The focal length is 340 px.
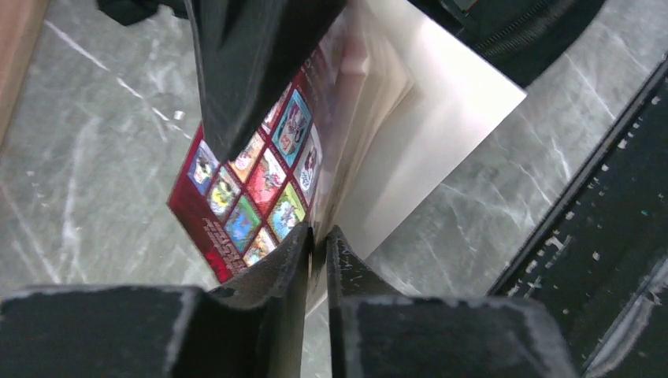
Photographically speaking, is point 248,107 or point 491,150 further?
point 491,150

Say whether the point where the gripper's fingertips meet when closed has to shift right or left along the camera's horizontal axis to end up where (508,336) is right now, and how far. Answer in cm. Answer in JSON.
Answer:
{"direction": "right", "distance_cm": 2.2}

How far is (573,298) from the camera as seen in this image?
216 millimetres

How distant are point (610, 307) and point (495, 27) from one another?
188 millimetres

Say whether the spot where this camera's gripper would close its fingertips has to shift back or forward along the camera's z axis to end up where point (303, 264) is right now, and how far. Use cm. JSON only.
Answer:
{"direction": "back", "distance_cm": 3.1}

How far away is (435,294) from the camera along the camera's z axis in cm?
22.6

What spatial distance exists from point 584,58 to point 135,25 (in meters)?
0.344

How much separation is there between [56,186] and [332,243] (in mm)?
260

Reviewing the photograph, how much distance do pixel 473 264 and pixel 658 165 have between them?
0.139 metres

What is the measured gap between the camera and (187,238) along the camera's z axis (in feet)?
0.806

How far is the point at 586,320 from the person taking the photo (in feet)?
0.701

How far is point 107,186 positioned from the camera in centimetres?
25.7

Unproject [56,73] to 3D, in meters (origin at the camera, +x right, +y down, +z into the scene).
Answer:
(-0.227, -0.096, 0.275)

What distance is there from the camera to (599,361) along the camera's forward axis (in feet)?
0.683

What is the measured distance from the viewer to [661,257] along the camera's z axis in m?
0.215

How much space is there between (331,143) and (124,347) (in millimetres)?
110

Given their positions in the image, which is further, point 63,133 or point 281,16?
point 63,133

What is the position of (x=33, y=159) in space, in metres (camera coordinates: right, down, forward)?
(-0.237, -0.025, 0.266)

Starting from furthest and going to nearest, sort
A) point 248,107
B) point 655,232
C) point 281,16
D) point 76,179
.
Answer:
point 76,179
point 655,232
point 248,107
point 281,16

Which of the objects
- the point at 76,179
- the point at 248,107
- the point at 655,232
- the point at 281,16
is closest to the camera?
the point at 281,16

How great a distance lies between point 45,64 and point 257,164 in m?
0.257

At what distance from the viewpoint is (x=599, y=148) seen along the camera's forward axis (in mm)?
229

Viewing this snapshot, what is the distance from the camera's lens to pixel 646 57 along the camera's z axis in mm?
235

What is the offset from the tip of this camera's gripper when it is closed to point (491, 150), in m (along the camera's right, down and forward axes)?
(0.116, -0.046, 0.086)

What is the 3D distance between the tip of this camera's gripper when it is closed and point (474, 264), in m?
0.130

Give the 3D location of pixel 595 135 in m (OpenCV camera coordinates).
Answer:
(0.180, -0.038, 0.230)

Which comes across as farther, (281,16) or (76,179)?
(76,179)
